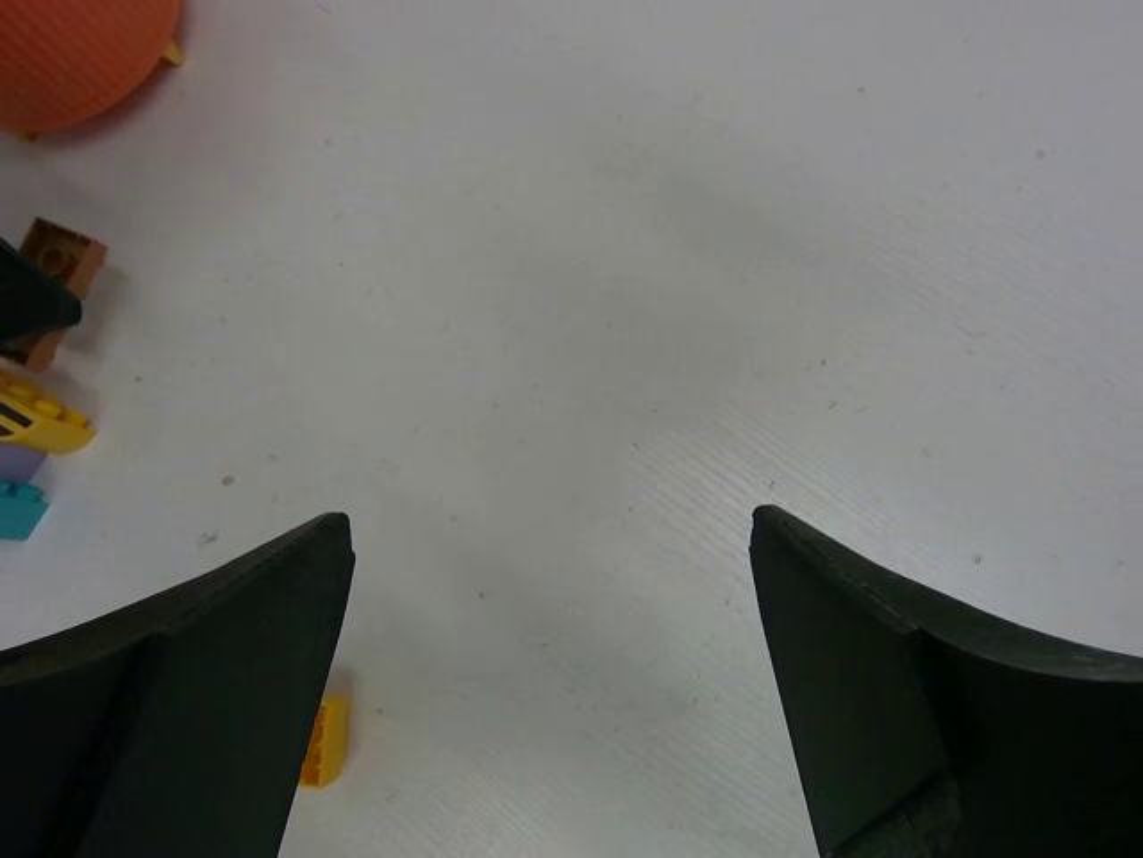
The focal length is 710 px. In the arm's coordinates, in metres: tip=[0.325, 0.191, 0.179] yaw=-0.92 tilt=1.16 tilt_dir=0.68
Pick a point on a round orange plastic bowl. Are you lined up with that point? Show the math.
Round orange plastic bowl: at (74, 54)
Going straight down, the gripper lands at: (590, 581)
Error right in the image ≈ -0.225 m
Error up in the image ≈ 0.231 m
Image right, in the arm's axes = (cos(yaw), sin(yaw)) = (cos(-0.92), sin(-0.92)) = (0.606, -0.796)
Image up, in the arm's axes = (-sin(yaw), cos(yaw)) = (0.796, 0.606)
Move = error right × image right + error up × image up = -0.225 × (0.606, -0.796) + 0.231 × (0.796, 0.606) = (0.048, 0.319) m
Target = tip + move = (0.325, 0.191) + (0.048, 0.319) = (0.373, 0.510) m
Length of the move = √(0.048² + 0.319²) = 0.323 m
Lined up (within 0.02 m)? 0.323 ≥ 0.02, so no
